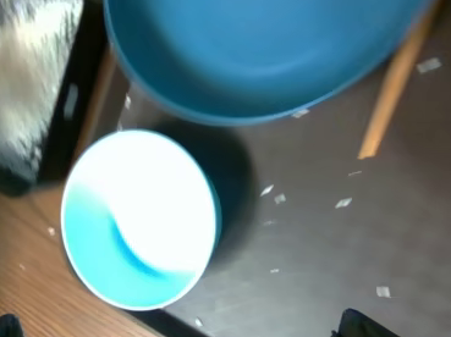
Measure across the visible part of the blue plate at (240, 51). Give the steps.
Real span: about 15.9 cm
Edge pixels: (117, 54), (388, 54)
Span in the image = 388 - 117 = 271 px
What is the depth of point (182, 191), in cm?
29.2
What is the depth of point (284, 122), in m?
0.264
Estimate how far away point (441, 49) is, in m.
0.224
